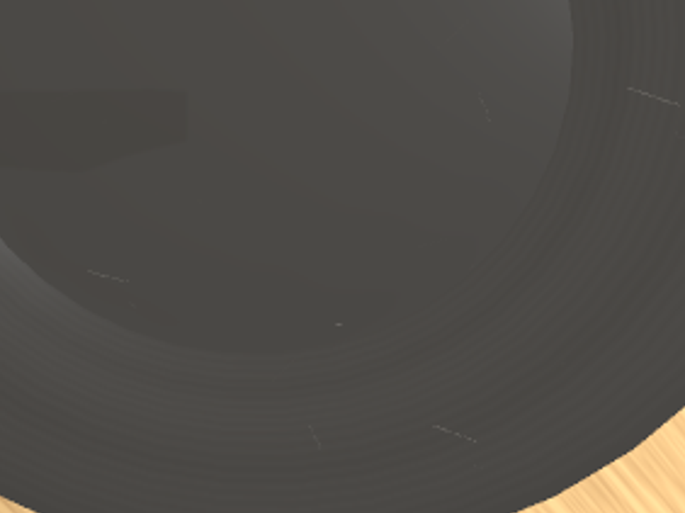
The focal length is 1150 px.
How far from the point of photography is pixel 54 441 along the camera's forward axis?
252 millimetres

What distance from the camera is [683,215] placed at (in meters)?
0.228

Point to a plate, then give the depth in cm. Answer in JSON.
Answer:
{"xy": [273, 59], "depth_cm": 22.2}

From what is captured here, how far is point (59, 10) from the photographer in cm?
21.7

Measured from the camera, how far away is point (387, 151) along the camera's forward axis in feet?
0.757
